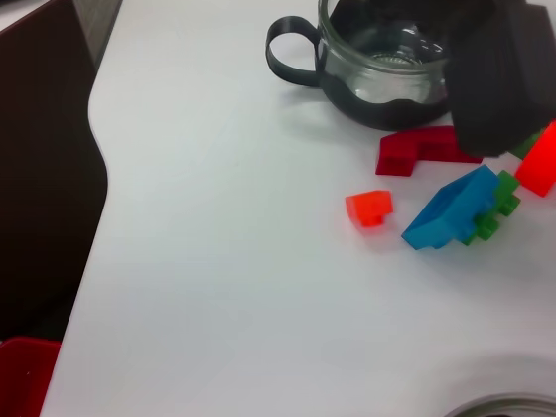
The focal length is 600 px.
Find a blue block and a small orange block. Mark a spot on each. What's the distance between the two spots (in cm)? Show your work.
Blue block: at (447, 211), depth ≈ 23.2 cm
Small orange block: at (369, 208), depth ≈ 25.1 cm
Gap in the image plane ≈ 2.6 cm
Depth gap = 25.1 − 23.2 = 1.9 cm
Total distance = √(gap in the image plane² + depth gap²) = √(2.6² + 1.9²) = 3.2 cm
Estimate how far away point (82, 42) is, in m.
0.704
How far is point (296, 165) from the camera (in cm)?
28.2
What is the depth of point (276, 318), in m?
0.244
